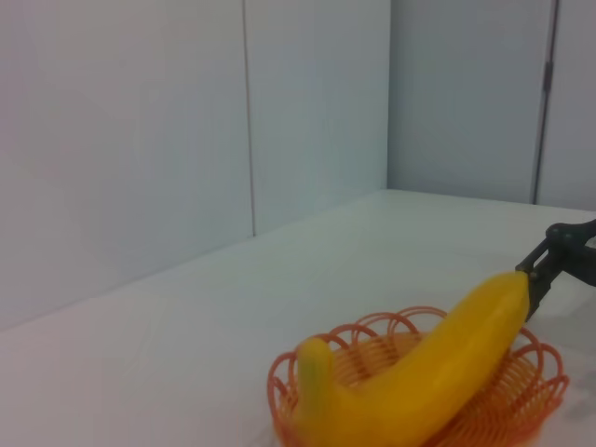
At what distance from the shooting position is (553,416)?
35.1cm

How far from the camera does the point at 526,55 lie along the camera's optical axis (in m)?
0.854

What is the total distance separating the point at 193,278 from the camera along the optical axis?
592 millimetres

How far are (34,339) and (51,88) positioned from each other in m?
0.207

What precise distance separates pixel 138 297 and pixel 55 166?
14.4 centimetres

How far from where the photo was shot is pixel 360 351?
357mm

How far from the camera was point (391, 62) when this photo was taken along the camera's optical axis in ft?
3.167

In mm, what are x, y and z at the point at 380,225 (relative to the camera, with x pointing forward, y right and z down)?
(778, 122, 0)

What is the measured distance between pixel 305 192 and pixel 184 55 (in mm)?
295

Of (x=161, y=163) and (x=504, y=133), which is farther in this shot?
(x=504, y=133)

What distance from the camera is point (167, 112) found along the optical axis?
1.889ft

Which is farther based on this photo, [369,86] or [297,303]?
[369,86]

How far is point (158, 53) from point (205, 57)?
2.48 inches

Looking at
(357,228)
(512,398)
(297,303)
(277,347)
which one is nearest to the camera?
(512,398)

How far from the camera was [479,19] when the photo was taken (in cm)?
87.4

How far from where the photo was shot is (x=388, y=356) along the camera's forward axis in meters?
0.362

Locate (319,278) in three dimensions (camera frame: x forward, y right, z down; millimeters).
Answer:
(584, 29, 55)

